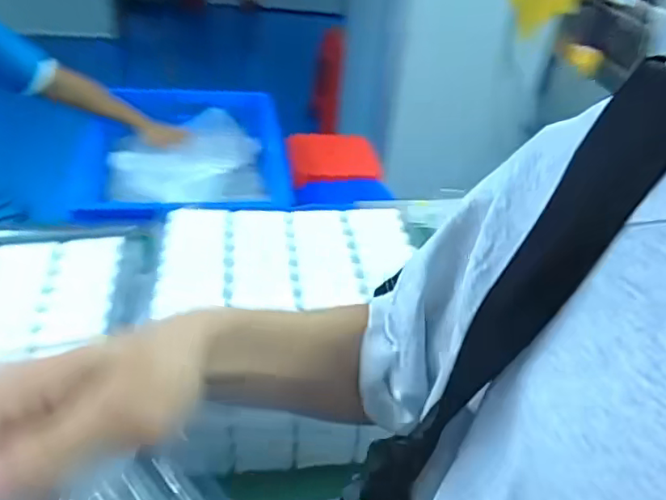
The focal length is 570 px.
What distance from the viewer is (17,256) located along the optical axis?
0.74 metres

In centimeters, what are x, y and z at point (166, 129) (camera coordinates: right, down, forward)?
(-50.8, -37.1, 176.8)

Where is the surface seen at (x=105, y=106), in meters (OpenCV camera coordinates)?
(-0.632, -0.399, 1.611)

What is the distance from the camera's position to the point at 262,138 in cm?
179.4

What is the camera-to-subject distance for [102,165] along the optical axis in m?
1.50

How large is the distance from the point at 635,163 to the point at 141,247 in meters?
0.74

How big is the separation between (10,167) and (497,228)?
1.43 meters

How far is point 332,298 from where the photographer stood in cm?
68.4

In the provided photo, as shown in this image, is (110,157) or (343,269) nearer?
(343,269)

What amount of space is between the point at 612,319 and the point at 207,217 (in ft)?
2.26

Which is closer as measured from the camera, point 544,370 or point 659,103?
point 659,103

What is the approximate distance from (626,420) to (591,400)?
0.048ft

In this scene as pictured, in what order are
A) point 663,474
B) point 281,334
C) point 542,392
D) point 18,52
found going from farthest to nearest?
1. point 18,52
2. point 281,334
3. point 542,392
4. point 663,474

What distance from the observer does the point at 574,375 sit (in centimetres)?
21.4

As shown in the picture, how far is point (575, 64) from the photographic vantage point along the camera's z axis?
2441 millimetres

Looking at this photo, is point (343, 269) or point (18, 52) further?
point (18, 52)

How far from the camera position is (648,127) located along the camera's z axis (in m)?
0.20

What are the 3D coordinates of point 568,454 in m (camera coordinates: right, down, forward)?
(0.090, 0.078, 0.215)

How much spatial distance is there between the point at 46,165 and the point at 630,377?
1516 mm

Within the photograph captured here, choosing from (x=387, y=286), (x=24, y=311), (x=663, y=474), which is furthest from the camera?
(x=24, y=311)

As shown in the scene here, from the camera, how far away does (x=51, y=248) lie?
2.467 feet

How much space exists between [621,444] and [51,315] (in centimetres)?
65.5

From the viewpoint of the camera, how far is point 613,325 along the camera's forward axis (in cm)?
20.2
